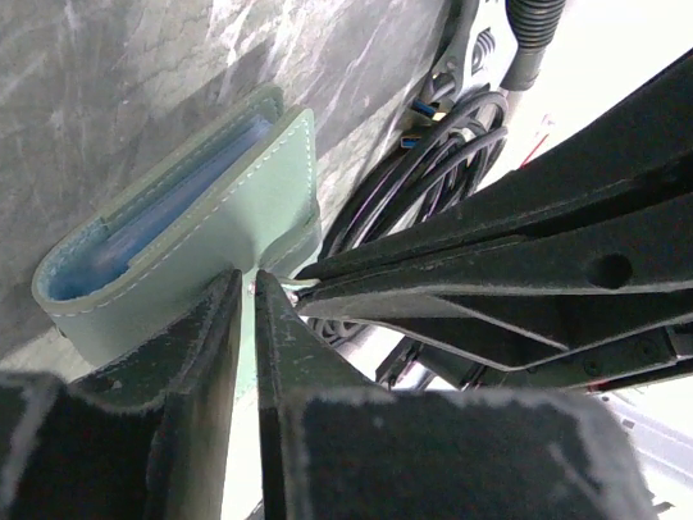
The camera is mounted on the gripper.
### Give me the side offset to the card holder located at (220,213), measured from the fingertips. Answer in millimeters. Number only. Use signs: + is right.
-4

